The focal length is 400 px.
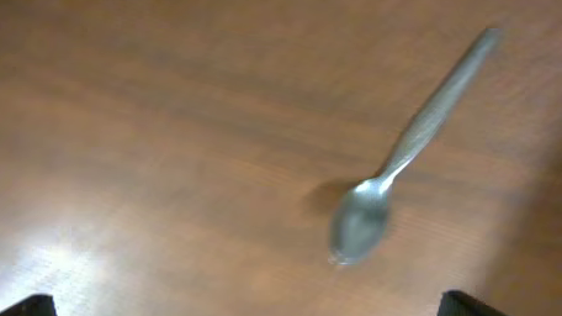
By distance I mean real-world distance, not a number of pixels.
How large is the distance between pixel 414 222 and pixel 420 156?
0.035 metres

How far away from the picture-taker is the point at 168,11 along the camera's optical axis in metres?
0.220

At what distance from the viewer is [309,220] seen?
22.1cm

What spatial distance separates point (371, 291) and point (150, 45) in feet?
0.603

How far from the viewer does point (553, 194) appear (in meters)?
0.203

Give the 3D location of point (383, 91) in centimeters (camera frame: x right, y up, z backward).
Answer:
(5.2, 3.3, -20.8)

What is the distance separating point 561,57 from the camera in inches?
7.74

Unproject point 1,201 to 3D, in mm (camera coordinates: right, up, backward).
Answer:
(-184, -29, -248)

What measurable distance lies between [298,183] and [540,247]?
4.89 inches

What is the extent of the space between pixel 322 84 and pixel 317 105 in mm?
11

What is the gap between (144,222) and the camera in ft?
0.771

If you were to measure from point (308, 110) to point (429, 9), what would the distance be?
0.075 m

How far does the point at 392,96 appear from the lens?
208mm

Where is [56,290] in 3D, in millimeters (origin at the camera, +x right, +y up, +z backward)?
(-148, -87, -249)

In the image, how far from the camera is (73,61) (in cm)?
23.0

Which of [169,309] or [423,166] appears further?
[169,309]

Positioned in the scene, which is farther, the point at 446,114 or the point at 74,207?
the point at 74,207

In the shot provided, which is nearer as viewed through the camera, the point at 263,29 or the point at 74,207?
the point at 263,29

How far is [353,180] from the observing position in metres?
0.215

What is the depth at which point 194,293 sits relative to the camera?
0.235 m

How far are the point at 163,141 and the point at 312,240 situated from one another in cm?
10.2
